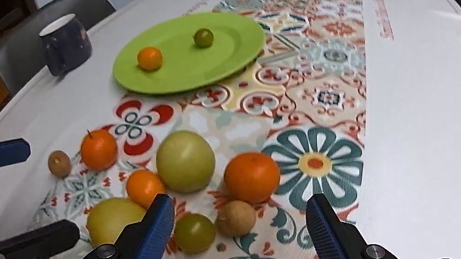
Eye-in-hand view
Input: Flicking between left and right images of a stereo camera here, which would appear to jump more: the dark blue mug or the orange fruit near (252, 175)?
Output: the orange fruit
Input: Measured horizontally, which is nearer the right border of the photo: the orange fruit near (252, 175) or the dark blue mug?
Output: the orange fruit
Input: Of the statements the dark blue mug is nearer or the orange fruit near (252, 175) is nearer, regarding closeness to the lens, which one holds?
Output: the orange fruit is nearer
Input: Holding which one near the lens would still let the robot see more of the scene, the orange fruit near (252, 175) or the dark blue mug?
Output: the orange fruit
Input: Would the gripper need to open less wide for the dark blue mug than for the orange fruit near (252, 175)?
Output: no
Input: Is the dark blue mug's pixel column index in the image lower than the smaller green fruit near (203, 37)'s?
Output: yes
